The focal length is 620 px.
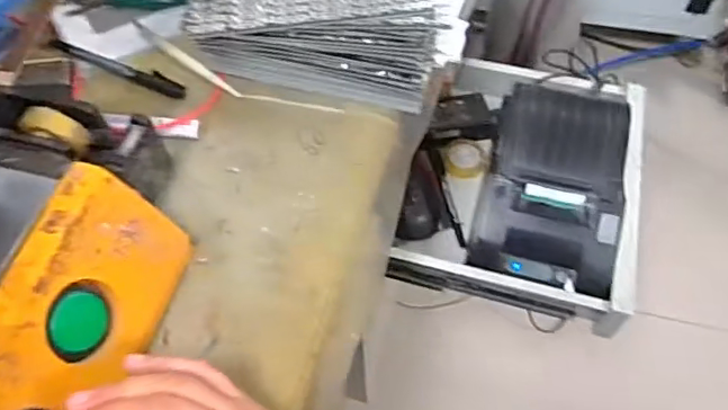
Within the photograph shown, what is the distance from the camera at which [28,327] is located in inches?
13.57

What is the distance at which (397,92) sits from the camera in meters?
0.506

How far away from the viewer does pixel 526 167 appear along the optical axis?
2.029ft

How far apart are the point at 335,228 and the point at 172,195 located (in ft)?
0.416

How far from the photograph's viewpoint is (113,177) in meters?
0.393

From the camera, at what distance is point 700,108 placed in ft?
4.734

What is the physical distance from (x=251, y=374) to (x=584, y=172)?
14.81 inches

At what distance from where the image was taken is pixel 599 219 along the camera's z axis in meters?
0.598

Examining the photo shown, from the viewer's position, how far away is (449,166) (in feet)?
2.425

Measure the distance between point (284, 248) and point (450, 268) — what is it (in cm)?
23.6

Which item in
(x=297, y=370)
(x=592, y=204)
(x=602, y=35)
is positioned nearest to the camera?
(x=297, y=370)

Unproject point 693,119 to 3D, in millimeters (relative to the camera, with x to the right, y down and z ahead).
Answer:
(759, -198, 1442)

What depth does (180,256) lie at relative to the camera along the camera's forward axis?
43.3cm

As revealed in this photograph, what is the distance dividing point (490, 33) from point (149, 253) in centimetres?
103.9

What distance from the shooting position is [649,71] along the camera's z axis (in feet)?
4.757

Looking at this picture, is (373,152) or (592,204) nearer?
(373,152)

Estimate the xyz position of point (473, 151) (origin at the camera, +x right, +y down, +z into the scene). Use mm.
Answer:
(129, -64, 741)

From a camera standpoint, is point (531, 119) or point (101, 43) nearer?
point (101, 43)

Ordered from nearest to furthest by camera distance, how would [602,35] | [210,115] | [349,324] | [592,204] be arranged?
[349,324] → [210,115] → [592,204] → [602,35]

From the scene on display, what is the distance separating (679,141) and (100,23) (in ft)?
4.346

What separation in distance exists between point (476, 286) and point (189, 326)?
1.039ft

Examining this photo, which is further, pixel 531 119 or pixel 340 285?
pixel 531 119

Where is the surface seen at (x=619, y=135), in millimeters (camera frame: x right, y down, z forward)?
(255, -70, 626)
